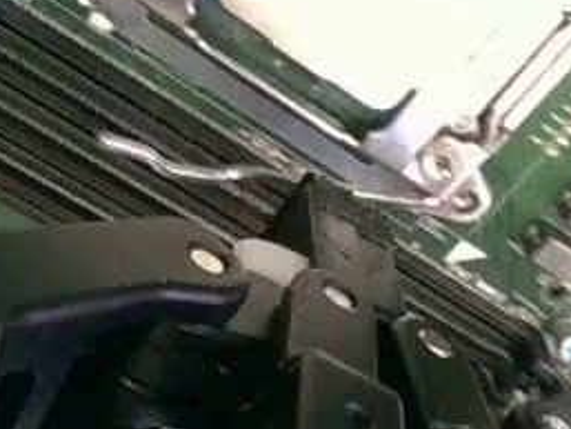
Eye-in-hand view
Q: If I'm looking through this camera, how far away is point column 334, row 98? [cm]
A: 17.0 centimeters.
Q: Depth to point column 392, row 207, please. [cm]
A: 18.6 centimeters.
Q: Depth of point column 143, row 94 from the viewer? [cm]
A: 17.2 centimeters.
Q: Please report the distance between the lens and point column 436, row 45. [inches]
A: 6.3 inches.
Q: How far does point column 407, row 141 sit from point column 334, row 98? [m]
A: 0.016 meters.
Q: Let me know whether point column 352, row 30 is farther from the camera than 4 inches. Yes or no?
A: Yes.
